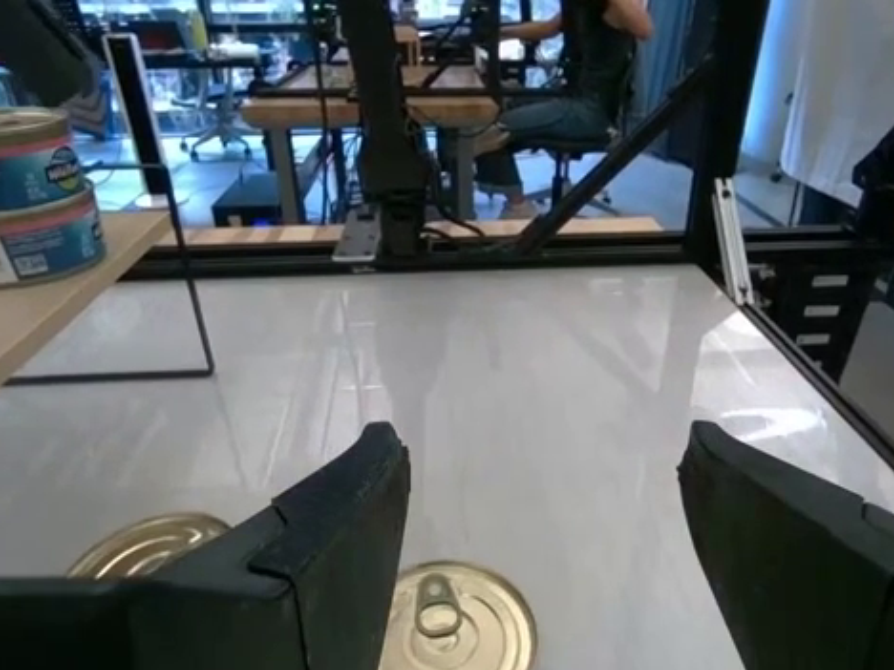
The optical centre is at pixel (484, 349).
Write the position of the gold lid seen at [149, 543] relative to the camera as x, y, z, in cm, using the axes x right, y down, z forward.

(-17.6, 10.1, 32.2)

